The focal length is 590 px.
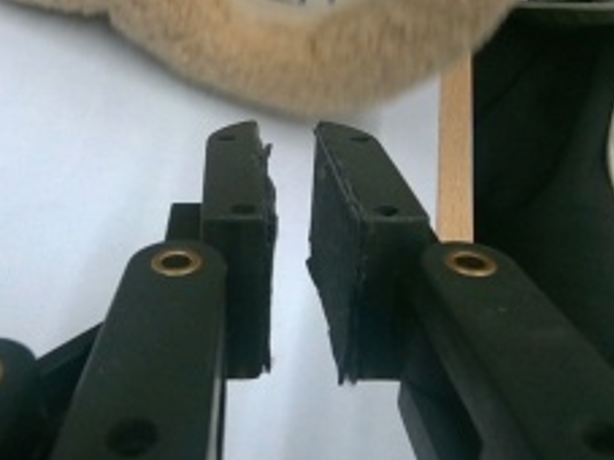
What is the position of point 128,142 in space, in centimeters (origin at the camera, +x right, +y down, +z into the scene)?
(-5.6, -2.8, 17.9)

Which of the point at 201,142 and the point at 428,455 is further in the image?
the point at 201,142

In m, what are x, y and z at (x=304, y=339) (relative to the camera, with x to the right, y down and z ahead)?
(-0.001, 0.030, 0.165)

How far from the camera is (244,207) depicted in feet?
0.287

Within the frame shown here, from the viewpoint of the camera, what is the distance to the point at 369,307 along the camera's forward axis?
0.295 ft

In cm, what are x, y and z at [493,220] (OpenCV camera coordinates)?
(8.1, -0.5, 26.8)

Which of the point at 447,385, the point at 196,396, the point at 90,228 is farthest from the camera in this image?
the point at 90,228

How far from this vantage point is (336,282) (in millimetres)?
98

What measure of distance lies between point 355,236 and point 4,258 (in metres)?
0.110

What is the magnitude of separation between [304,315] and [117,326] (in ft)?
0.346

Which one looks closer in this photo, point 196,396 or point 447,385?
point 196,396

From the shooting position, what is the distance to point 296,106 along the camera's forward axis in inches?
7.52

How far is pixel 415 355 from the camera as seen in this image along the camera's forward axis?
0.288 feet

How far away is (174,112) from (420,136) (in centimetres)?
8.6

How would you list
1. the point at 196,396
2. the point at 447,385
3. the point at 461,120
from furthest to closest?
1. the point at 461,120
2. the point at 447,385
3. the point at 196,396

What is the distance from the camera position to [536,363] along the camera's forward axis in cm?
6.4

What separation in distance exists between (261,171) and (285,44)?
0.319ft

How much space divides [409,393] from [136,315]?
0.139 feet

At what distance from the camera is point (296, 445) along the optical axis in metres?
0.151

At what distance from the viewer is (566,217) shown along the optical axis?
26.1cm

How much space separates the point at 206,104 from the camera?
19.4 centimetres

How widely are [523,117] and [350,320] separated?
235 millimetres

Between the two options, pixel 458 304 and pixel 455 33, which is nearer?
pixel 458 304
